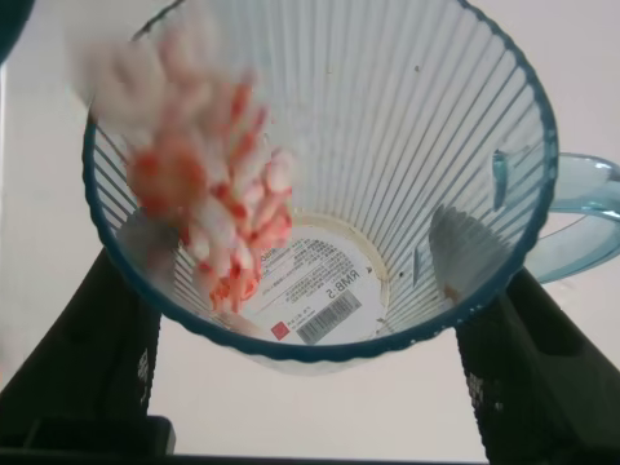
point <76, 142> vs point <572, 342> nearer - point <572, 342>
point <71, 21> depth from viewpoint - 274 millimeters
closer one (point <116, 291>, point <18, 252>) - point <116, 291>
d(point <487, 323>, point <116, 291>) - 80 millimeters
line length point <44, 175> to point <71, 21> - 164 millimeters
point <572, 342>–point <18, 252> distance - 557 millimeters
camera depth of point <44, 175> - 378 millimeters
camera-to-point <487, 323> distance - 94 millimeters
